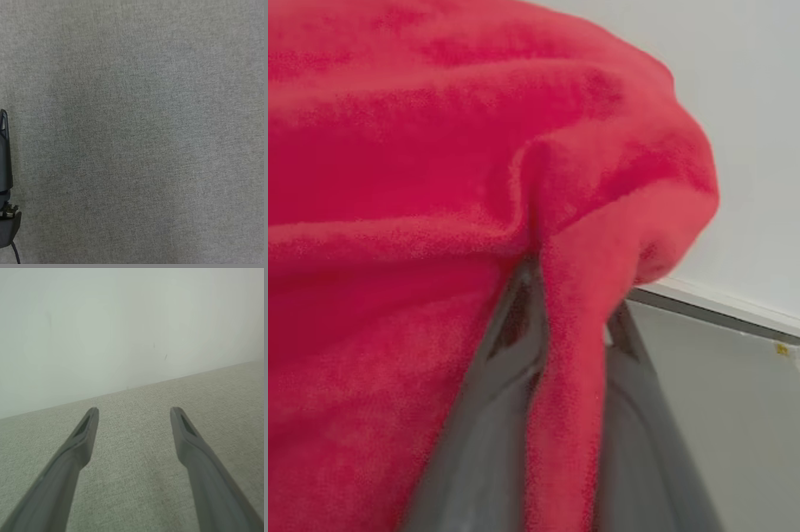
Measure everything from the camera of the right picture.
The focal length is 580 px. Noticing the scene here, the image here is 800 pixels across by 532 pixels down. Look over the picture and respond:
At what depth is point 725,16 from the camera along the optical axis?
366mm

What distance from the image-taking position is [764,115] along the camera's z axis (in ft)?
1.410

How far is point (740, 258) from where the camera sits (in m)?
0.585

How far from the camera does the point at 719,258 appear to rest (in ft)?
1.924

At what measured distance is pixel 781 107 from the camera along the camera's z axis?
0.424 metres

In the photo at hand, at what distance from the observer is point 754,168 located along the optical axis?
0.477 m

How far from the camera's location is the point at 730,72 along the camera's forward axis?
0.401 meters
